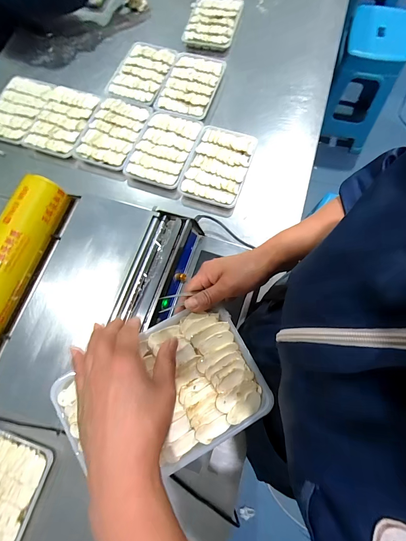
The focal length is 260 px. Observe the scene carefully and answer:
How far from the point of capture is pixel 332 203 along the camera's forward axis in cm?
35.6

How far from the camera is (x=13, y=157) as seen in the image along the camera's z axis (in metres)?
0.811

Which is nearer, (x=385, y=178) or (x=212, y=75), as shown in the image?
(x=385, y=178)

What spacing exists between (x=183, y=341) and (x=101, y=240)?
1.211ft

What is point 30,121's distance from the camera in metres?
0.822

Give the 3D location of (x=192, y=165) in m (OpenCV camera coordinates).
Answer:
(-0.029, -0.275, 0.724)

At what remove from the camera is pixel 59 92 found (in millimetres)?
838

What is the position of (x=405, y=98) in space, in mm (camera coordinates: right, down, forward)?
(1376, -1155, 1860)

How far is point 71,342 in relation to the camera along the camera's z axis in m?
0.510

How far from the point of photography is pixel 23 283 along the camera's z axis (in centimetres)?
58.3

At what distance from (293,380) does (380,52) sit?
5.445 ft

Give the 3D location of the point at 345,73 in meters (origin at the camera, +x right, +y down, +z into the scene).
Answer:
(0.652, -0.895, 1.262)

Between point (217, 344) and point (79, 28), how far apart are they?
139.9cm

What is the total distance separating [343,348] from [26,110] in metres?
1.048

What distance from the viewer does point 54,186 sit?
613 millimetres

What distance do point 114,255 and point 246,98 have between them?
2.010 feet

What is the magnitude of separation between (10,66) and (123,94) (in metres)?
0.499

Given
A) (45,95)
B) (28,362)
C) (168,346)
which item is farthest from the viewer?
(45,95)

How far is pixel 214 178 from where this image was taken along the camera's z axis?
70.3 centimetres

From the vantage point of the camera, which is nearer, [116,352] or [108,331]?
[116,352]

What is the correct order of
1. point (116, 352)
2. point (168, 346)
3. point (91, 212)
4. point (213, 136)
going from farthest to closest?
point (213, 136)
point (91, 212)
point (168, 346)
point (116, 352)

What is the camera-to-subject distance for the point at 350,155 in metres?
1.614

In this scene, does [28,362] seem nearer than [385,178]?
No
